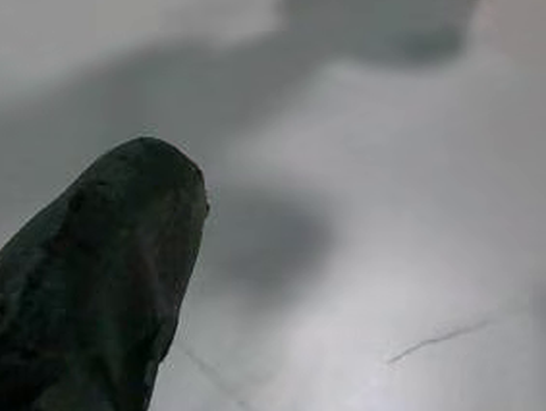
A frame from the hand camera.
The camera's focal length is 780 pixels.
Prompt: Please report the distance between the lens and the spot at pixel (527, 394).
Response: About 0.226 m.

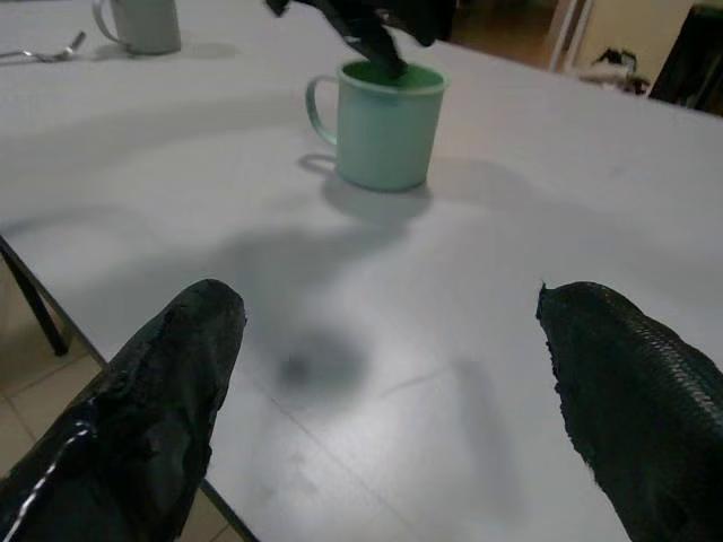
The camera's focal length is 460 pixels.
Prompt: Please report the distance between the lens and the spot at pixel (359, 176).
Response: About 0.370 m.

